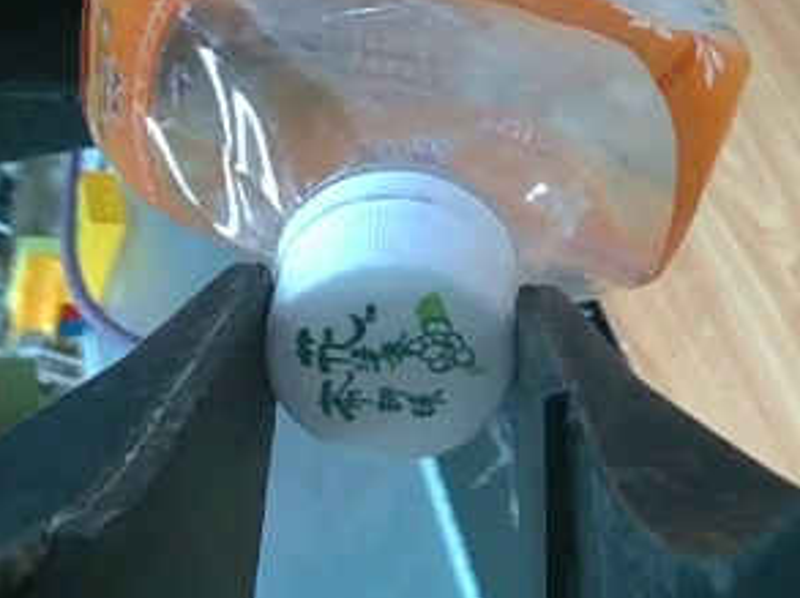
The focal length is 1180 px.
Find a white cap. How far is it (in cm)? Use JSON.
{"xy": [391, 312], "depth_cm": 13.3}
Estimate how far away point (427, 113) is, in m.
0.164
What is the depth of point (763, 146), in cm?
36.6
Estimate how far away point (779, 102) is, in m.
0.362
